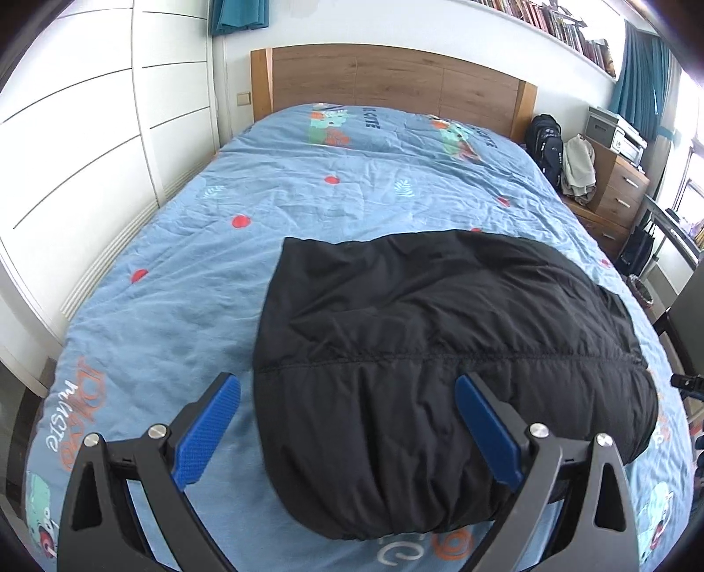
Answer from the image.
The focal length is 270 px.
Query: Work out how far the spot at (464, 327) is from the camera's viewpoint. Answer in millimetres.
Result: 216 millimeters.
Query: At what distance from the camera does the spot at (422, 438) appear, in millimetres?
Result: 173 millimeters.
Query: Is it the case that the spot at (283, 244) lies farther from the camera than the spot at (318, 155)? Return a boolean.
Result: False
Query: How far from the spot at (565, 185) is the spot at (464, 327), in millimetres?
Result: 1614 millimeters.
